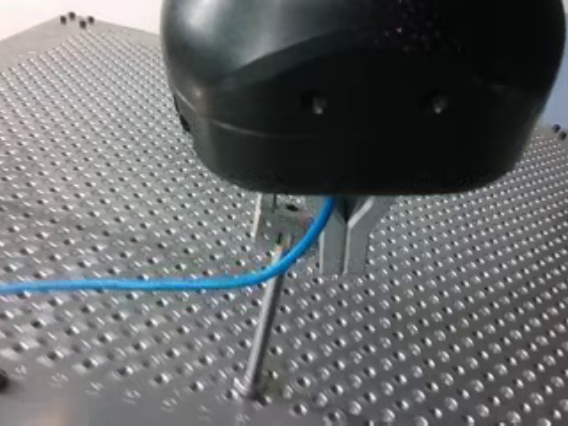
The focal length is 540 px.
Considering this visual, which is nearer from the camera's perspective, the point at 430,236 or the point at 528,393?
the point at 528,393

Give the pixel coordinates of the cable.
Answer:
(98, 286)

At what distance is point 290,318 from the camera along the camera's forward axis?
36.2 centimetres

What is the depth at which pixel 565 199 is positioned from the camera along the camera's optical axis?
2.033 ft

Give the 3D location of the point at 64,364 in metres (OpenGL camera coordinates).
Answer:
(-0.120, -0.083, -0.298)

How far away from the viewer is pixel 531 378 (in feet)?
1.177

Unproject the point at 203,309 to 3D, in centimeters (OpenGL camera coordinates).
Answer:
(-5.3, -6.4, -35.4)

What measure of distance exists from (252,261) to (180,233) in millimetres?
63

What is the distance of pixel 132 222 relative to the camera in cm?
42.3

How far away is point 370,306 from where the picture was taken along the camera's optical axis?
38.8 centimetres

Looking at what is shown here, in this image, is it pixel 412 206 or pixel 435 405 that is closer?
pixel 435 405

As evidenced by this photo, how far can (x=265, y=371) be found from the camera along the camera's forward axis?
0.319 metres

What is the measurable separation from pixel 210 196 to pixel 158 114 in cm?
17.4

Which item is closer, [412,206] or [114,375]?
[114,375]

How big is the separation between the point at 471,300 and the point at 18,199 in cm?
35.9

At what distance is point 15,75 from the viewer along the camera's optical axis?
0.621 m

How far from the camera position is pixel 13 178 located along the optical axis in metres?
0.448

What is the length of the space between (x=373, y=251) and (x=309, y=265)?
65mm

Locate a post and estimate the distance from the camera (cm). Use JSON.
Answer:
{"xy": [261, 343], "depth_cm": 28.6}
